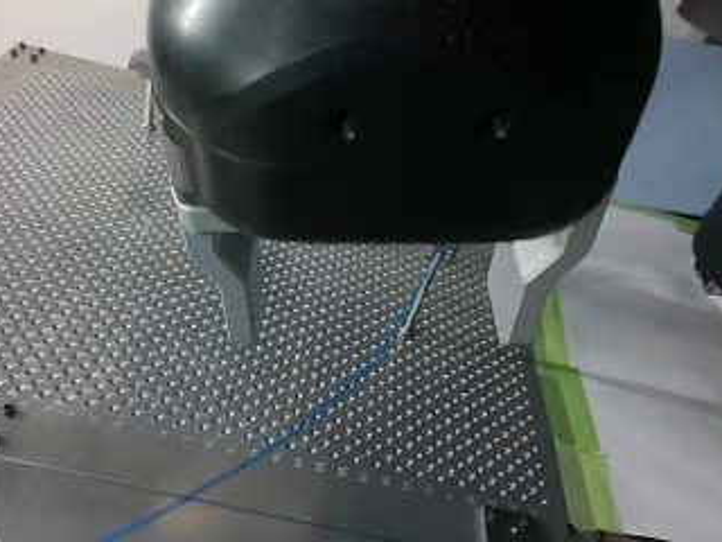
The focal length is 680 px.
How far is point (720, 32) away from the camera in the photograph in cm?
149.0

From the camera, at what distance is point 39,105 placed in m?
0.935

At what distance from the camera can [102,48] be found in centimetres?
151.7

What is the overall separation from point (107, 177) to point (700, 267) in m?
0.895

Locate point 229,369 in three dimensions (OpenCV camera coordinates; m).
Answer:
(-0.128, 0.096, 0.659)

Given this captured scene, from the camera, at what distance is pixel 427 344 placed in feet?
2.502

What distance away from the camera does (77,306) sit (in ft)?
2.201

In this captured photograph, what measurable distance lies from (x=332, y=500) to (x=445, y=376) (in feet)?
0.683

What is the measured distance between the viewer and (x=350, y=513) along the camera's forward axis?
1.879 feet

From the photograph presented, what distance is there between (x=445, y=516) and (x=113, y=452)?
288mm

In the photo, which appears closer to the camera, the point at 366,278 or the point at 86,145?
the point at 366,278

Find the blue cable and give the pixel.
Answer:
[339, 394]

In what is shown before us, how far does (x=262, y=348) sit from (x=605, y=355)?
1.377 feet

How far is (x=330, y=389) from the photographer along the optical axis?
67.3 centimetres

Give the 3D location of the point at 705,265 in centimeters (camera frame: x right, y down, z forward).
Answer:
(53.5, -0.8, 110.1)

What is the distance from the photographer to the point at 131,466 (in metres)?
0.550

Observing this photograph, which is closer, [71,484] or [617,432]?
[71,484]

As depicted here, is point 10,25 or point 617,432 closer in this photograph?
point 617,432
